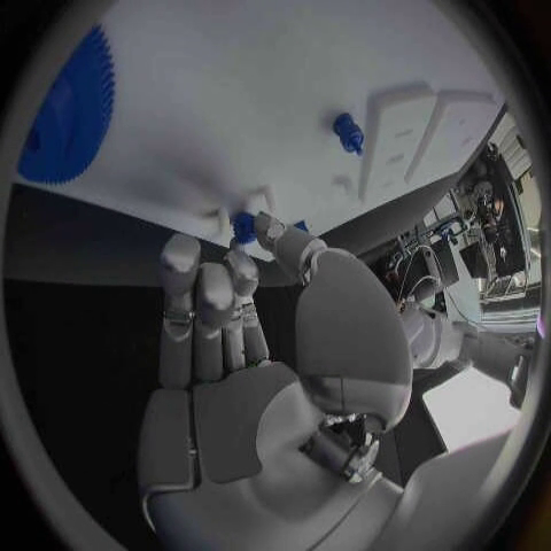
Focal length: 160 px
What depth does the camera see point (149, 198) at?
About 8.3 centimetres from the camera.

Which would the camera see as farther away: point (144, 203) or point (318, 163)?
Point (318, 163), I'd say.

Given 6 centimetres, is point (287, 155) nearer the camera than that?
Nope.

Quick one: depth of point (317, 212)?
18.1 centimetres from the camera.

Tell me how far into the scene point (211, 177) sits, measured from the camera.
It's roughly 9.2 centimetres from the lens.

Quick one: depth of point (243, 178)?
Approximately 10.3 centimetres.

